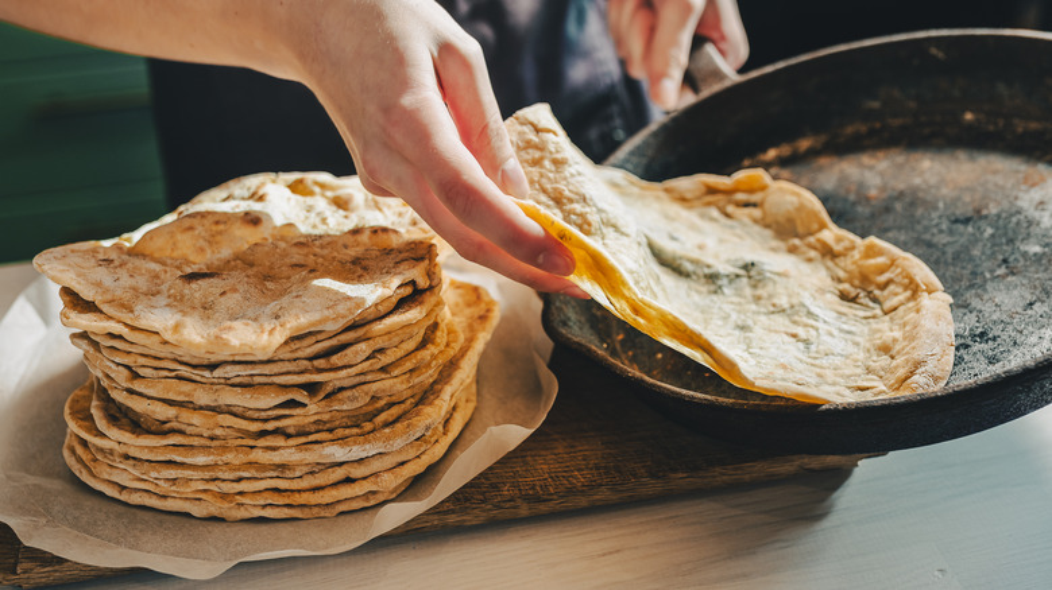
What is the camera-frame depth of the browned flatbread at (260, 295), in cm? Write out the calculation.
Edge pixels: (33, 262), (436, 280)
Real span across the line of sight: about 17.7 cm
Apparent span = sqrt((436 - 33)^2 + (280 - 262)^2) = 403 px
Focal length: about 1270 px
Distance from the camera = focal length * real span / apparent span = 1270 * 17.7 / 403 = 55.8 cm
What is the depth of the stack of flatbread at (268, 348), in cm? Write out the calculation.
Edge pixels: (60, 316), (498, 316)
Real span across the line of sight: about 19.4 cm
Apparent span = 498 - 60 = 438 px
Distance from the camera = focal length * real span / apparent span = 1270 * 19.4 / 438 = 56.3 cm
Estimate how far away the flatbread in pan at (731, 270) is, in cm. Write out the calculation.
Edge pixels: (506, 124), (950, 376)
Real span across the line of sight: about 25.3 cm
Apparent span = sqrt((950 - 506)^2 + (376 - 124)^2) = 511 px
Distance from the camera = focal length * real span / apparent span = 1270 * 25.3 / 511 = 62.9 cm
